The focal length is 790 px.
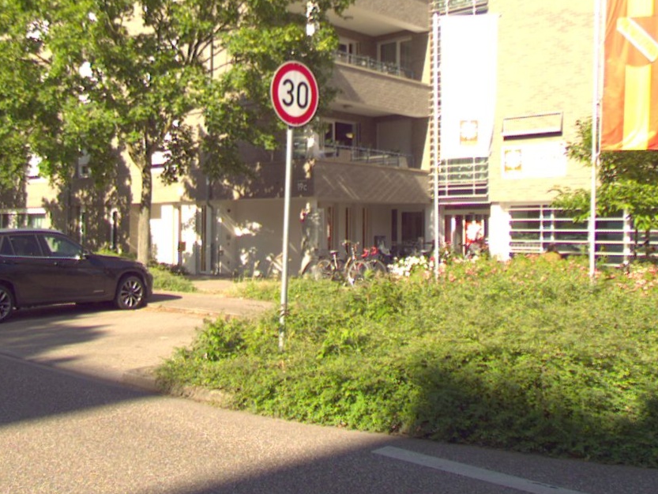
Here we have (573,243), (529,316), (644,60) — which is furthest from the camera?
(573,243)

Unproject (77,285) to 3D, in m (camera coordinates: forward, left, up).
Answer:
(13.59, 4.47, -0.68)

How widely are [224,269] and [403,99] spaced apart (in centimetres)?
793

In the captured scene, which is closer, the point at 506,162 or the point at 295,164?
the point at 295,164

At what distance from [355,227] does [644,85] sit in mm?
13894

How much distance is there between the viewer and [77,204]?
30.3 m

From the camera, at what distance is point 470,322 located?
23.8ft

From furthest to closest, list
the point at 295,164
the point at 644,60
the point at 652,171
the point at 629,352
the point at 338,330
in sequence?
the point at 295,164 → the point at 652,171 → the point at 644,60 → the point at 338,330 → the point at 629,352

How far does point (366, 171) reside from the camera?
24438 millimetres

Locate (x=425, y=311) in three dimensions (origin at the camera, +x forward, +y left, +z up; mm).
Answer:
(8338, -964, -642)

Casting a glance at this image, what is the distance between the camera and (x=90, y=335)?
11442mm

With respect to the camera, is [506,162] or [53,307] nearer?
[53,307]

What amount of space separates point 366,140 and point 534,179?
20.3ft

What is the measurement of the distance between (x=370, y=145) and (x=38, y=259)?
17.3 metres

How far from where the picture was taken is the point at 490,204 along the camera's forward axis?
2597cm

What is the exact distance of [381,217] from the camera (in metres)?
28.9

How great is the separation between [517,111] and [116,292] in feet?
50.3

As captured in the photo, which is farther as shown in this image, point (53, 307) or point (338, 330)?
point (53, 307)

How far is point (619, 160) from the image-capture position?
54.2 feet

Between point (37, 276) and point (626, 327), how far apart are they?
9.43 m

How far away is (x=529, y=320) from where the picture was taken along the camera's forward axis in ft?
24.2

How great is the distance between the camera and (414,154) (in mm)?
27526

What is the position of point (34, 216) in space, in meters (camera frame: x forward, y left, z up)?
(32.72, 12.74, 1.23)
